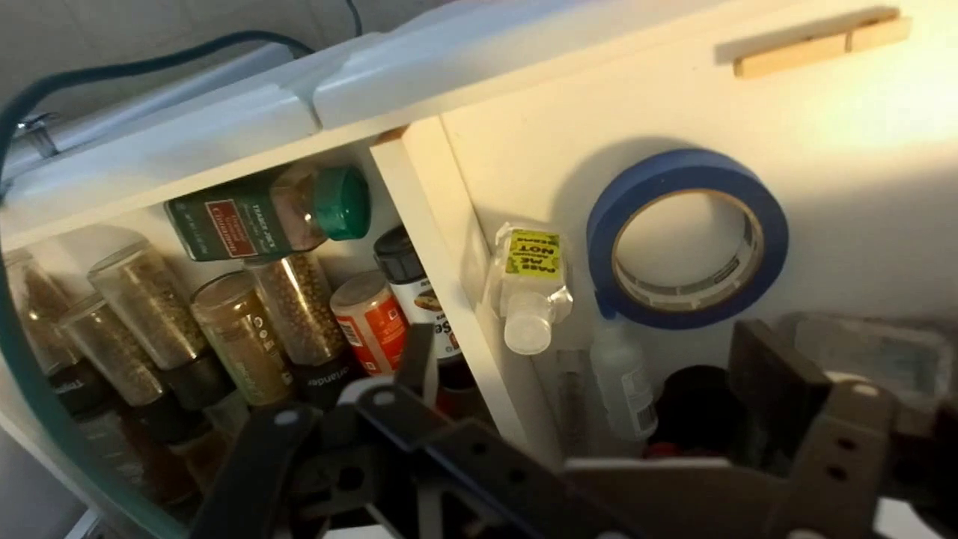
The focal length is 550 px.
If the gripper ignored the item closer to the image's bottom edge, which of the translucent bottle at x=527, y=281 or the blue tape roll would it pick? the blue tape roll
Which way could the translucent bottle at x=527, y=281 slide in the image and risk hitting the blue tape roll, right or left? right
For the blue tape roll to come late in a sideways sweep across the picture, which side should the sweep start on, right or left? left
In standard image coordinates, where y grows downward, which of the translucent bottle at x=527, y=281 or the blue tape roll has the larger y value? the translucent bottle
